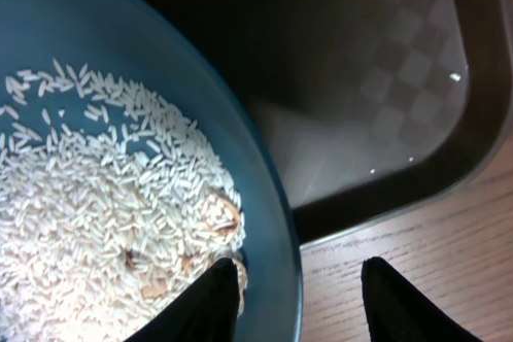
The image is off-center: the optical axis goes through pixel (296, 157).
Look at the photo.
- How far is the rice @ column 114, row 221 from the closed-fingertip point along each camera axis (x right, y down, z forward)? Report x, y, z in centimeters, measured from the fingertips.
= (-7.2, -0.8, 3.7)
